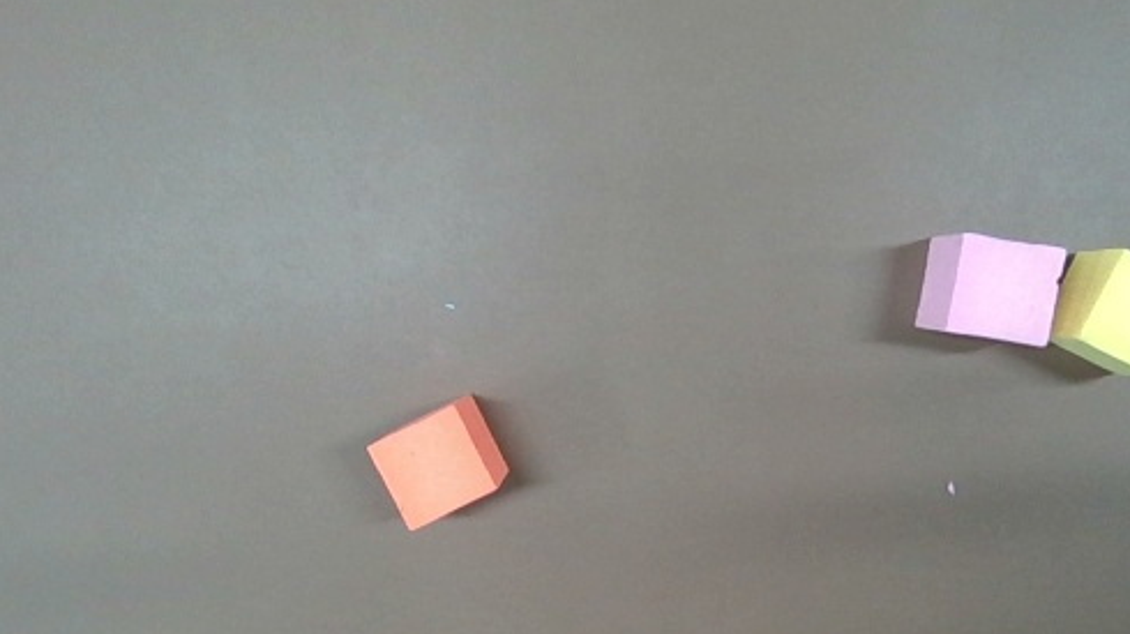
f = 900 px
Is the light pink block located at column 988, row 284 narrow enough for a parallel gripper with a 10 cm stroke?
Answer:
Yes
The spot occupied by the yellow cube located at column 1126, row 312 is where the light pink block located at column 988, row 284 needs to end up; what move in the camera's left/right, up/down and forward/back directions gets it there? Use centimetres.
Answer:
8.4 cm to the right; 1.7 cm down; 0.1 cm back
